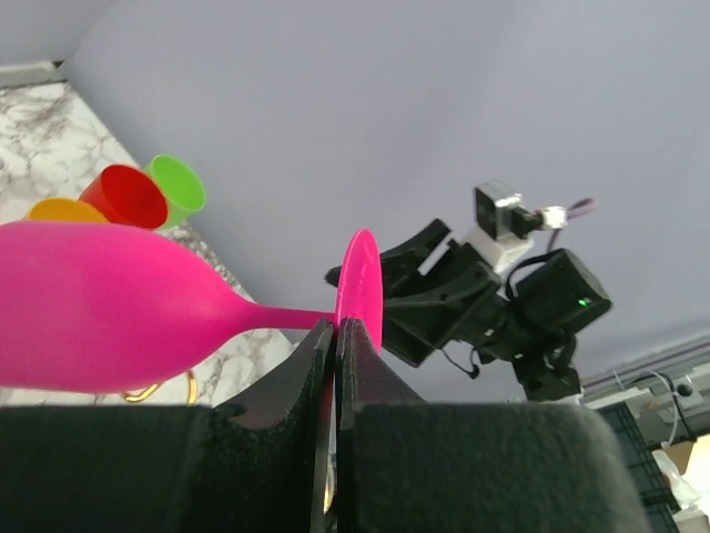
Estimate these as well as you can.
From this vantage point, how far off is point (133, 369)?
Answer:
15.5 centimeters
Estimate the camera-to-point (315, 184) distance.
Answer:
76.8 centimeters
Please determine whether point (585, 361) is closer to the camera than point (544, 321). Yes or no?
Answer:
No
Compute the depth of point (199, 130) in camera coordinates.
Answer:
75.7 centimeters
